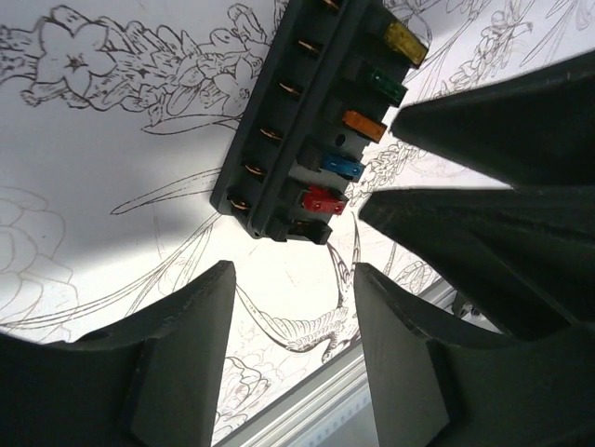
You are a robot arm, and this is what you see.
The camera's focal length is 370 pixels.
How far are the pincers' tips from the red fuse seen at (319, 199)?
~34 millimeters.
